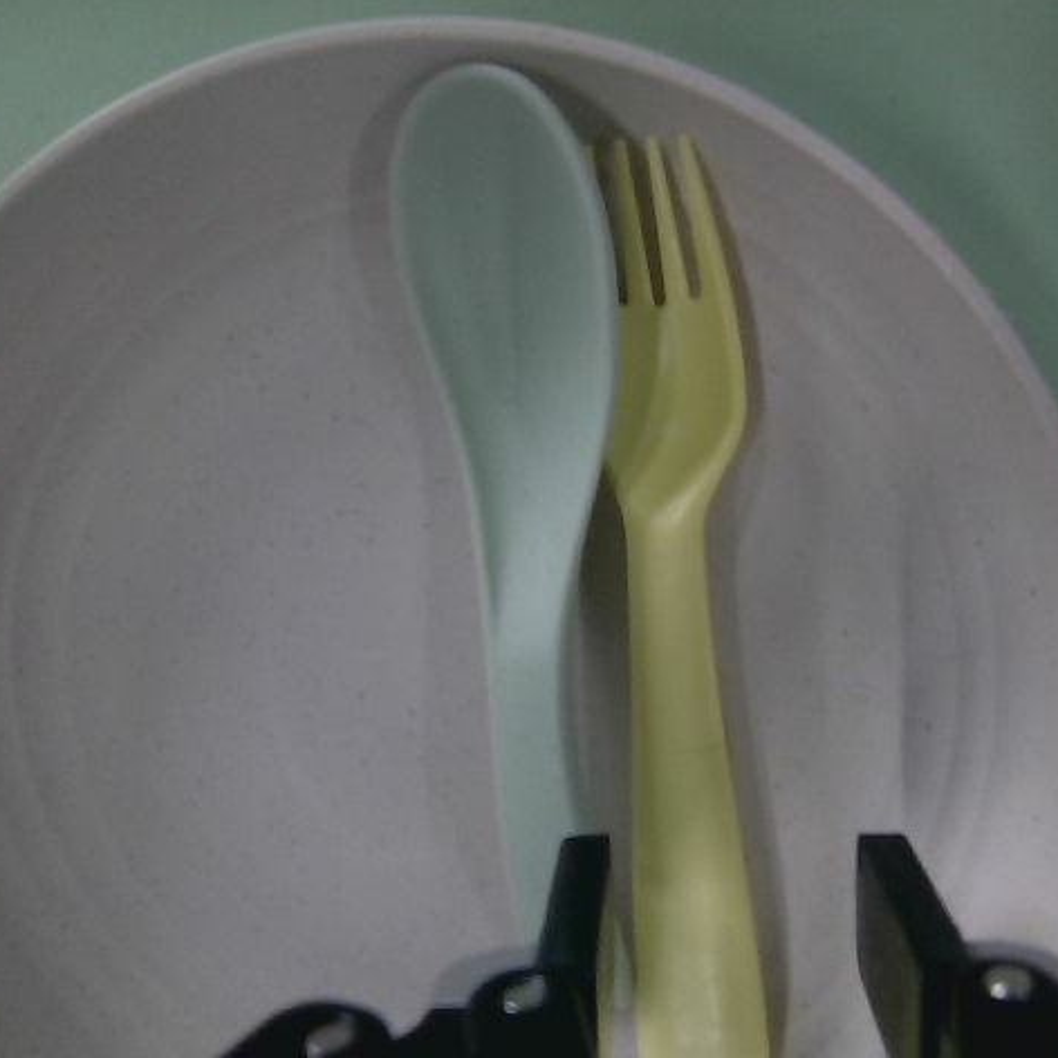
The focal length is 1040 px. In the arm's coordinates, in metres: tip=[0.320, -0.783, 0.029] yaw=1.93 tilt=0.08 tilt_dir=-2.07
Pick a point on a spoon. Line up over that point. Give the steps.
Spoon: at (498, 216)
Where the gripper would land: (731, 877)
Gap right in the picture ≈ -0.035 m
Gap up in the picture ≈ 0.107 m
Picture right, in the arm's axes = (cos(yaw), sin(yaw)) = (cos(1.93), sin(1.93)) = (-0.352, 0.936)
Picture up, in the arm's axes = (-sin(yaw), cos(yaw)) = (-0.936, -0.352)
Move = gap right · picture right + gap up · picture up = -0.035 · (-0.352, 0.936) + 0.107 · (-0.936, -0.352) = (-0.088, -0.070) m
Goal = tip + move = (0.320, -0.783) + (-0.088, -0.070) = (0.232, -0.853) m
Distance to move = √((-0.088)² + (-0.070)²) = 0.112 m
Lined up before the move (within 0.02 m)? 0.112 ≥ 0.02, so no
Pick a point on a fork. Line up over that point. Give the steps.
Fork: at (678, 429)
Where the gripper would land: (731, 877)
Gap right in the picture ≈ -0.007 m
Gap up in the picture ≈ 0.072 m
Picture right, in the arm's axes = (cos(yaw), sin(yaw)) = (cos(1.93), sin(1.93)) = (-0.352, 0.936)
Picture up, in the arm's axes = (-sin(yaw), cos(yaw)) = (-0.936, -0.352)
Move = gap right · picture right + gap up · picture up = -0.007 · (-0.352, 0.936) + 0.072 · (-0.936, -0.352) = (-0.065, -0.032) m
Goal = tip + move = (0.320, -0.783) + (-0.065, -0.032) = (0.255, -0.815) m
Distance to move = √((-0.065)² + (-0.032)²) = 0.072 m
Lined up before the move (within 0.02 m)? 0.072 ≥ 0.02, so no
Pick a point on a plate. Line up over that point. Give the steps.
Plate: at (214, 805)
Where the gripper would land: (731, 877)
Gap right in the picture ≈ -0.091 m
Gap up in the picture ≈ 0.008 m
Picture right, in the arm's axes = (cos(yaw), sin(yaw)) = (cos(1.93), sin(1.93)) = (-0.352, 0.936)
Picture up, in the arm's axes = (-sin(yaw), cos(yaw)) = (-0.936, -0.352)
Move = gap right · picture right + gap up · picture up = -0.091 · (-0.352, 0.936) + 0.008 · (-0.936, -0.352) = (0.025, -0.088) m
Goal = tip + move = (0.320, -0.783) + (0.025, -0.088) = (0.345, -0.871) m
Distance to move = √(0.025² + (-0.088)²) = 0.091 m
Lined up before the move (within 0.02 m)? 0.091 ≥ 0.02, so no
